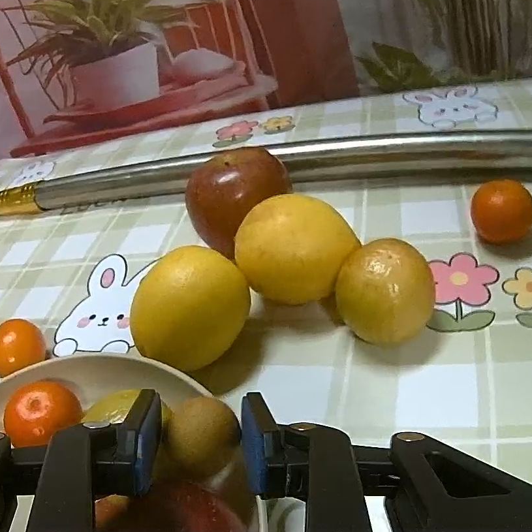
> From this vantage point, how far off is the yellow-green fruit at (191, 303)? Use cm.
Somewhere near 22.0 cm.
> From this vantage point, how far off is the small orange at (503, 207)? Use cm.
Somewhere near 21.6 cm.
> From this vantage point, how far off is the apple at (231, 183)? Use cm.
Somewhere near 26.8 cm.
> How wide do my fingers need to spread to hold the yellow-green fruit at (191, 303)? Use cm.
Approximately 5.3 cm.
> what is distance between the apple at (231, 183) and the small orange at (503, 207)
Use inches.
My estimate is 5.9 in.
